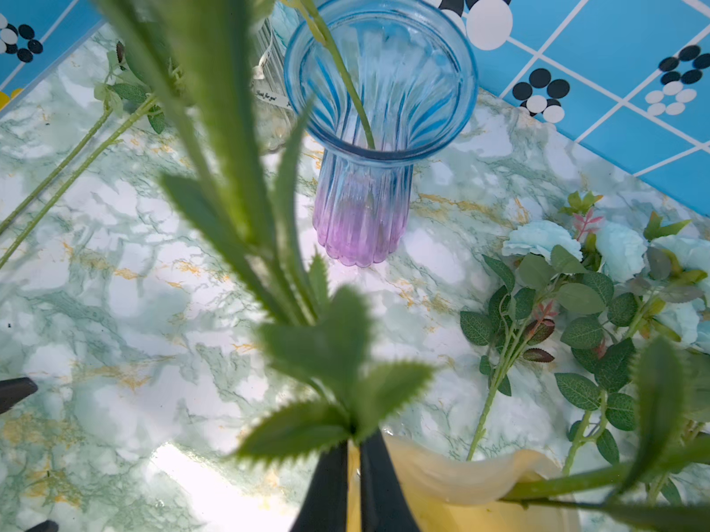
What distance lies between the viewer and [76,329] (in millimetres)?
310

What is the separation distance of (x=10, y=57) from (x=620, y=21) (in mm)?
734

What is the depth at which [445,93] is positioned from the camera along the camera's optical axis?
0.581ft

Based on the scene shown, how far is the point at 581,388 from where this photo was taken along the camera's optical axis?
0.322 meters

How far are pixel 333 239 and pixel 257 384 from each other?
0.166m

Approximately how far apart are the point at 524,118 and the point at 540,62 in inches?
2.86

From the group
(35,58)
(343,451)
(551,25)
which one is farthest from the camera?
(35,58)

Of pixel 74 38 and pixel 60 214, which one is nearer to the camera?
pixel 60 214

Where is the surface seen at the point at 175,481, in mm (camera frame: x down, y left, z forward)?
(197, 176, 288)

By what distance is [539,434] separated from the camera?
0.334 metres

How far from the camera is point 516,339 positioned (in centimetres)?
34.0

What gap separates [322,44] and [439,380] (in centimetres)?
31.2

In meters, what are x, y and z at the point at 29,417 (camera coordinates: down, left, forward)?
(0.140, 0.325, 0.288)

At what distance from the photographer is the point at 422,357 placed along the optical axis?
13.42 inches

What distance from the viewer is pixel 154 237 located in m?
0.340

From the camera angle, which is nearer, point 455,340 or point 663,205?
point 455,340

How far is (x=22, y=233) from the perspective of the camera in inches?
12.15
